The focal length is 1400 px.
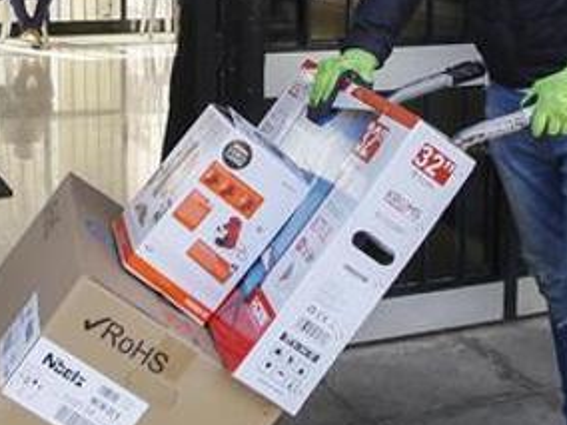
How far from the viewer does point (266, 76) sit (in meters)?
3.70

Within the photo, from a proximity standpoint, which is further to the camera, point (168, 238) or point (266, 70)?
point (266, 70)

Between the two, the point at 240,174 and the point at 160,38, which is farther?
the point at 160,38

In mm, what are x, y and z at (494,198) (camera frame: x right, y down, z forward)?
(624, -42, 4130)

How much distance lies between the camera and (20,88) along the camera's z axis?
9419 millimetres

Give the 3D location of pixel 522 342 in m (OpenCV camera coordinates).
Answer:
(0.68, 0.37, 4.00)

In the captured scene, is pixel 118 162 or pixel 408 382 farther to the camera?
pixel 118 162

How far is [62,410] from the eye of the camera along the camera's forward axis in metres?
2.06

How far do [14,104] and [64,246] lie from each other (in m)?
6.61

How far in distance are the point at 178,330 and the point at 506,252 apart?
218cm

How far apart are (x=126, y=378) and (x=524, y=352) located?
2.06 metres

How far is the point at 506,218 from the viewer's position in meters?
4.11

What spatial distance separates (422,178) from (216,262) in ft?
1.11

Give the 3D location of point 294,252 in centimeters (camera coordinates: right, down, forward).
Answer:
(2, 6, 210)

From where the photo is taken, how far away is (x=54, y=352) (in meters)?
2.05

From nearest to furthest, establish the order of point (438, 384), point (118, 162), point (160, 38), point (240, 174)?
point (240, 174)
point (438, 384)
point (118, 162)
point (160, 38)

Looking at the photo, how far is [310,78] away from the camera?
2350 mm

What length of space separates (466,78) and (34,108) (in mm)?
6328

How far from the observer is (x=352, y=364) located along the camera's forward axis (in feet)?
12.5

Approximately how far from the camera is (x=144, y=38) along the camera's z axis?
1291cm

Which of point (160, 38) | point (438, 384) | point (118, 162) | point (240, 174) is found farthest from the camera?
point (160, 38)

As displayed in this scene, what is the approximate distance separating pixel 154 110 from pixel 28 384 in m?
6.56

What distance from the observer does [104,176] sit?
6437mm
